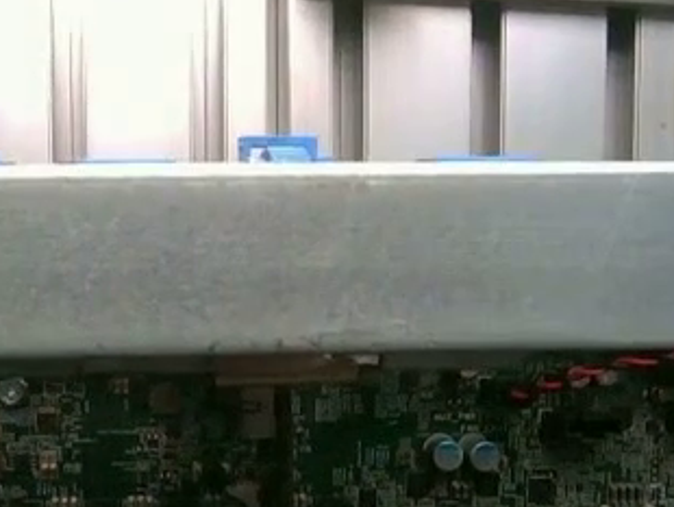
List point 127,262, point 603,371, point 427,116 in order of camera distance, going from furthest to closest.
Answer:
point 427,116, point 603,371, point 127,262

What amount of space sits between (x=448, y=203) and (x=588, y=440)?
18.0 cm

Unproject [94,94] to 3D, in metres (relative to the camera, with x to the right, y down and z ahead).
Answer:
(-0.067, -0.044, 0.236)

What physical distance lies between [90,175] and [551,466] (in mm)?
195

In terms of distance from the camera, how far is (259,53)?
248 mm

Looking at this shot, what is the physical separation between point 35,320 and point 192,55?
0.182 meters

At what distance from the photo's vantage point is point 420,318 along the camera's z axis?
7.9cm

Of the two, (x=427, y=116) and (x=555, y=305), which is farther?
(x=427, y=116)

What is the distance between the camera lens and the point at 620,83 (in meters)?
0.270

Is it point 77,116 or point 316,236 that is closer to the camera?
point 316,236

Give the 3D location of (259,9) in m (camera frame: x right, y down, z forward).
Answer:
(-0.022, -0.068, 0.249)

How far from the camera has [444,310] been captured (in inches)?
3.12

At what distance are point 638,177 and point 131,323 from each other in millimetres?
47

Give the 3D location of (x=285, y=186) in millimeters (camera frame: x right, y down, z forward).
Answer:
(-5, -6, 77)

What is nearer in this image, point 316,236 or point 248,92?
point 316,236

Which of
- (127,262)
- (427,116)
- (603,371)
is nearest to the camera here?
(127,262)

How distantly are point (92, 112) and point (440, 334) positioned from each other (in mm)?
180

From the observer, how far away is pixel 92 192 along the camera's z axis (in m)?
0.074

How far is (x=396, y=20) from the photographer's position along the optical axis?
0.256 m

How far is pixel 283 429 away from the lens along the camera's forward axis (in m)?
0.224

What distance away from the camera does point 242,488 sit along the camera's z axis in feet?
0.730

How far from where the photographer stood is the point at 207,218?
0.075 metres

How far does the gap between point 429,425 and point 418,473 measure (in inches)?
0.52
